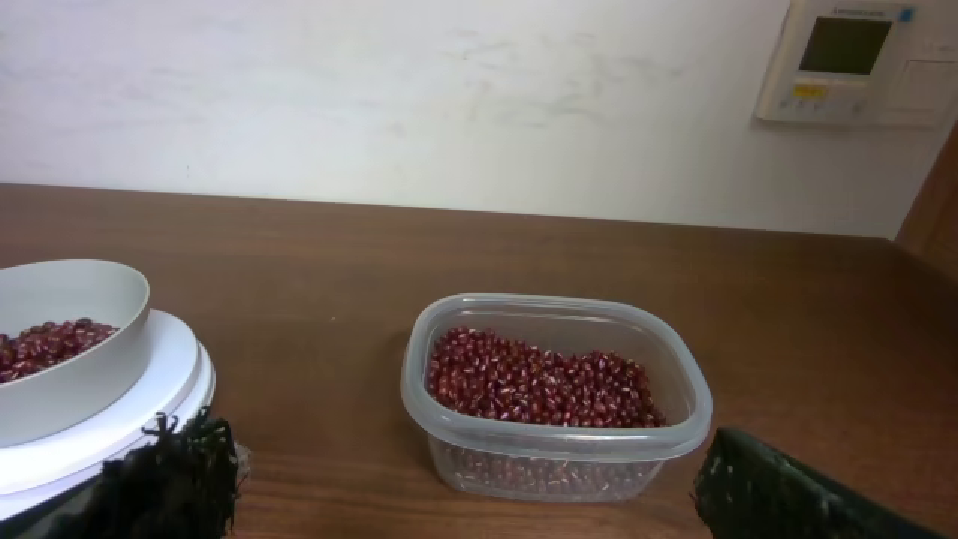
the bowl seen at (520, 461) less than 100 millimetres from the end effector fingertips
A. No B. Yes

A. No

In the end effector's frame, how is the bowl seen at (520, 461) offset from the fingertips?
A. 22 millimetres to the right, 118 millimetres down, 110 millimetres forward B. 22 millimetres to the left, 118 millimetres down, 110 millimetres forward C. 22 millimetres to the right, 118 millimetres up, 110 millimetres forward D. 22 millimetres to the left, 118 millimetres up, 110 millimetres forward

A. 22 millimetres to the right, 118 millimetres down, 110 millimetres forward

